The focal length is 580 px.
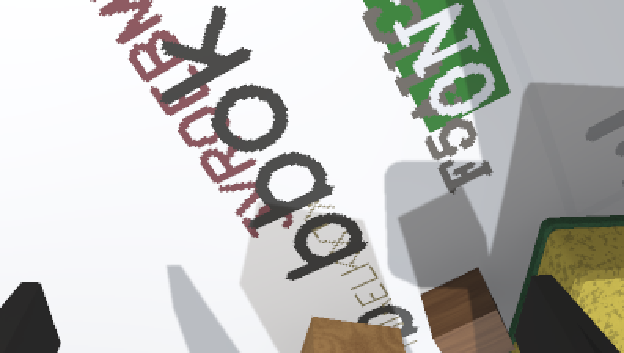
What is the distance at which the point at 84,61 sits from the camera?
0.147 metres

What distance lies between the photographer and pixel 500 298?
7.60 inches

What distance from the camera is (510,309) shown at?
0.196 m

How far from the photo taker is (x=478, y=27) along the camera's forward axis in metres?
0.147

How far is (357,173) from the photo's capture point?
0.546ft

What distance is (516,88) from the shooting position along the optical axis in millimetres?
155

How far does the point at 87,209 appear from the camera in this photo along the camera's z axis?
0.169m

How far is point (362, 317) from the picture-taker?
0.636 feet
